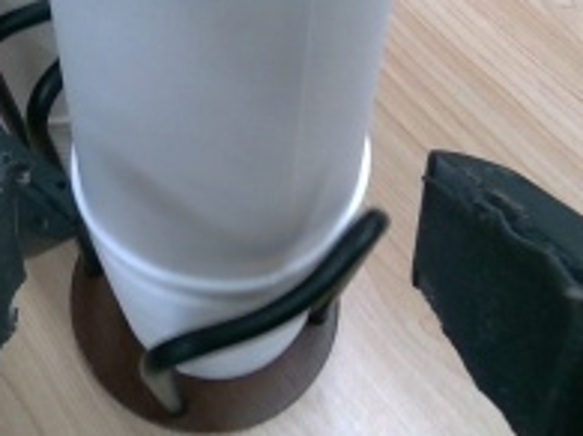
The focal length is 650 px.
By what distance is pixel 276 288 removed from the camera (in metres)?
0.159

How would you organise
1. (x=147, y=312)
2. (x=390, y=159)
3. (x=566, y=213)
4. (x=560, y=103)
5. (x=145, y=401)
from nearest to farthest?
(x=566, y=213) < (x=147, y=312) < (x=145, y=401) < (x=390, y=159) < (x=560, y=103)

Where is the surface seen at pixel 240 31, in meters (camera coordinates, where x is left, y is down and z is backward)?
(0.007, -0.027, -0.094)

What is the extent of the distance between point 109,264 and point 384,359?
140 millimetres

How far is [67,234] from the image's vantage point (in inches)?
6.86

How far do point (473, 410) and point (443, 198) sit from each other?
7.49 inches

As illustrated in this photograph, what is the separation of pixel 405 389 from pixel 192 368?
0.085 meters

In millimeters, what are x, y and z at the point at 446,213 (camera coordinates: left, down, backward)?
(-22, -1, -99)

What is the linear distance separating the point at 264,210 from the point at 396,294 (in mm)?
164

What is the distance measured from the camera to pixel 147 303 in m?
0.171

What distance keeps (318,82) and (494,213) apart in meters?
0.036

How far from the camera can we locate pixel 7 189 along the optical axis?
0.085 metres

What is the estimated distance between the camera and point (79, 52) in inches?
4.15

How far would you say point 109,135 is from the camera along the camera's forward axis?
11.9 centimetres

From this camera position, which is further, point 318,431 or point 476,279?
point 318,431

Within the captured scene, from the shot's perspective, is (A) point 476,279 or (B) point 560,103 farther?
(B) point 560,103

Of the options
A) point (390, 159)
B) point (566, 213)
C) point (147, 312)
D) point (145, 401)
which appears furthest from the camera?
point (390, 159)

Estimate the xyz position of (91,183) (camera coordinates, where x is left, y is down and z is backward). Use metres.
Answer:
(0.045, -0.008, -0.141)

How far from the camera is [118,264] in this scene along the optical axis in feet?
0.529

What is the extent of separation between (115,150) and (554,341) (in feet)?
0.261

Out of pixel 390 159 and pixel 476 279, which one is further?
pixel 390 159

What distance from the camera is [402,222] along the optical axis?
0.977 ft

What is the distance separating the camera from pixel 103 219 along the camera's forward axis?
149mm
